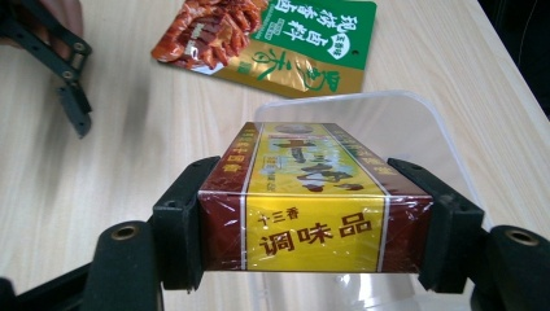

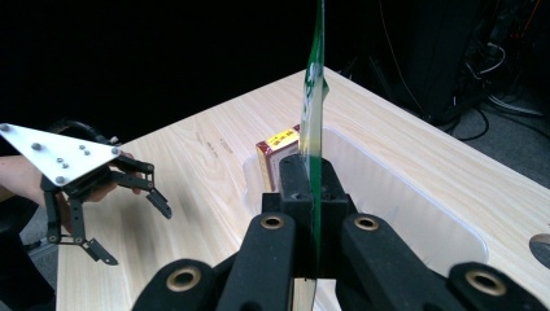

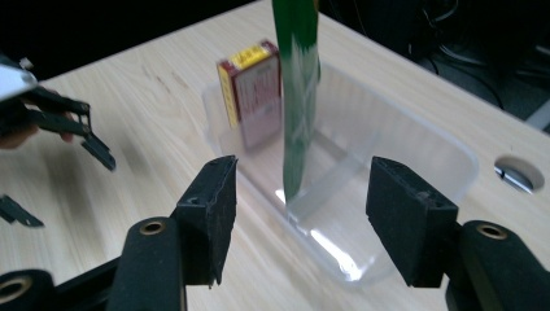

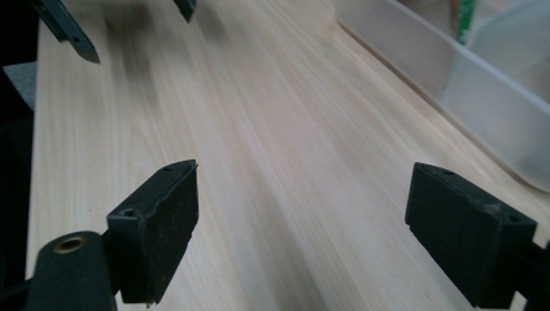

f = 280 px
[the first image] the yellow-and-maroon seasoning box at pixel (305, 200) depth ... 6.7 centimetres.
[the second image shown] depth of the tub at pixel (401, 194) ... 30.5 centimetres.
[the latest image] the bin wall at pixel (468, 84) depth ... 15.6 centimetres.
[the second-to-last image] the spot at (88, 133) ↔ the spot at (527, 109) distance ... 165.9 centimetres.
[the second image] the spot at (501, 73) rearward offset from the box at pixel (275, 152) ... 106.3 centimetres.
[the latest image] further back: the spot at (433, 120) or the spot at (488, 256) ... The spot at (433, 120).
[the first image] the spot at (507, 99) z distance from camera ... 32.7 centimetres.
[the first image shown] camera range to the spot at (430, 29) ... 36.5 centimetres.
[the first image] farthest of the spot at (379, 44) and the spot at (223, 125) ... The spot at (379, 44).
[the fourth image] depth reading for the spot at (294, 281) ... 14.1 centimetres.
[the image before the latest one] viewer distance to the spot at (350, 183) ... 31.8 centimetres.
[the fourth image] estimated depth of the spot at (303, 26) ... 25.4 centimetres.
